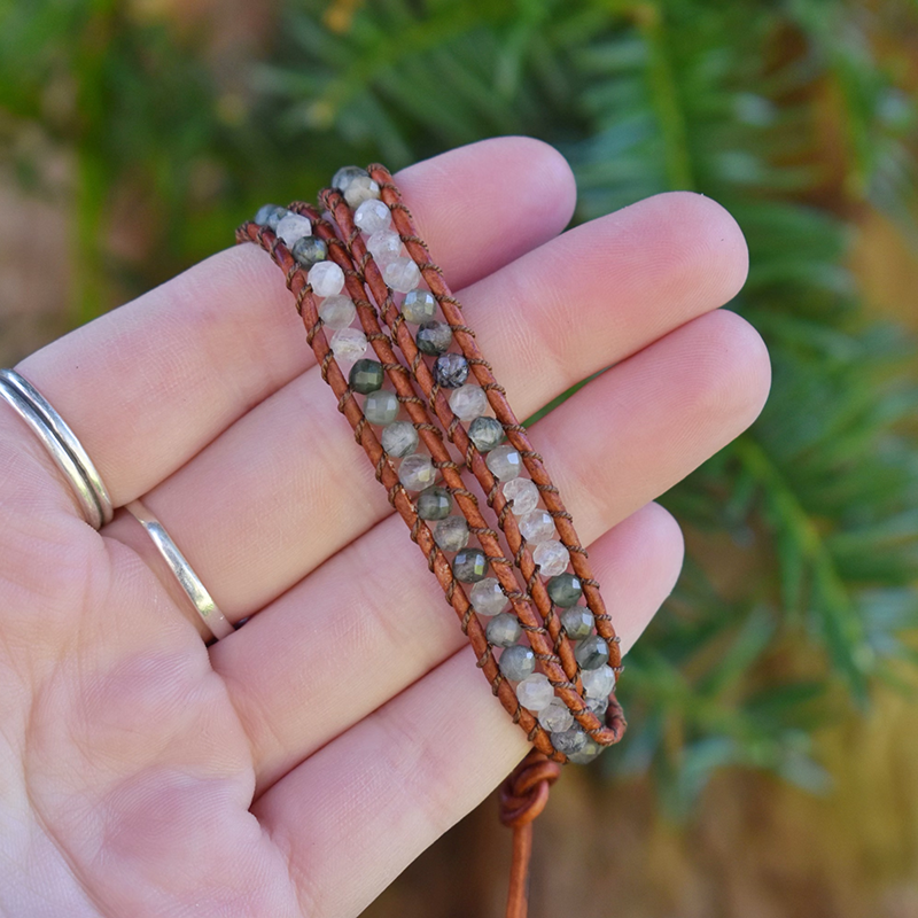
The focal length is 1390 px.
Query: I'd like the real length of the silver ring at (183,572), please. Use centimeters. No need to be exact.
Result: 2 cm
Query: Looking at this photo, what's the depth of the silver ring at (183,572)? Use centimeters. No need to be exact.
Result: 15 cm
